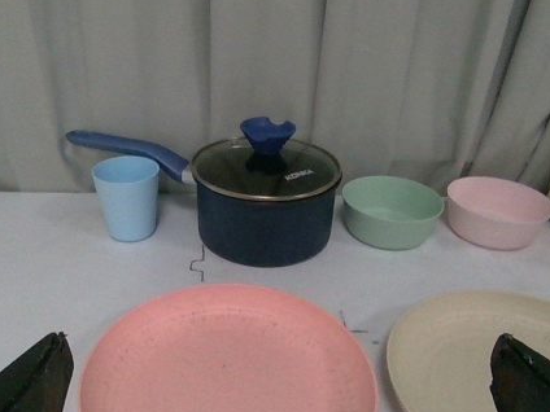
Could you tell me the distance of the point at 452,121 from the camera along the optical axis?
0.678 meters

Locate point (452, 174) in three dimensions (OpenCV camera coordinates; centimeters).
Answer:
(23.1, -4.1, 70.9)

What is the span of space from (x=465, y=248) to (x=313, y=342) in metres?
0.267

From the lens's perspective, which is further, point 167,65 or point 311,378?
point 167,65

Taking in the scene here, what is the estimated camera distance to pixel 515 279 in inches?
23.01

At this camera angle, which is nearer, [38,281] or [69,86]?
[38,281]

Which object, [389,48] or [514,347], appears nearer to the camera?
[514,347]

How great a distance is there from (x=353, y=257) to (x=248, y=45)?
26.8 cm

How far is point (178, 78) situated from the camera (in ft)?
2.003

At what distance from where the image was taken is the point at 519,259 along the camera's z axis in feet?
2.031

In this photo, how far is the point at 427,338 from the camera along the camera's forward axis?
46.0 cm

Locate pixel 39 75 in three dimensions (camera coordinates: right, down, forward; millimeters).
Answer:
(-275, -153, 586)

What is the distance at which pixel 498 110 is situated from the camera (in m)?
0.670

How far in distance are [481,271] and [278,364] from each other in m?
0.277

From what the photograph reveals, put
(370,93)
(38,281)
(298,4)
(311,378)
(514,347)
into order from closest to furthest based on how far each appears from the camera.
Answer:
(514,347) → (311,378) → (38,281) → (298,4) → (370,93)

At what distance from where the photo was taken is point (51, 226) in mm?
616

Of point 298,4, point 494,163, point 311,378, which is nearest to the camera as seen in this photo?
point 311,378

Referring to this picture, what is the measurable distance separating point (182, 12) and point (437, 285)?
406 millimetres

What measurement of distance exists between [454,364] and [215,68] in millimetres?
398

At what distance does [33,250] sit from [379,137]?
0.443 meters

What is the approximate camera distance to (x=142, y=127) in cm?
63.6

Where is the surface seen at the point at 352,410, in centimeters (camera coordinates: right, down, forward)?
(5.8, 15.5, 39.2)

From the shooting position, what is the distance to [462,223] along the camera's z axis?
0.641m
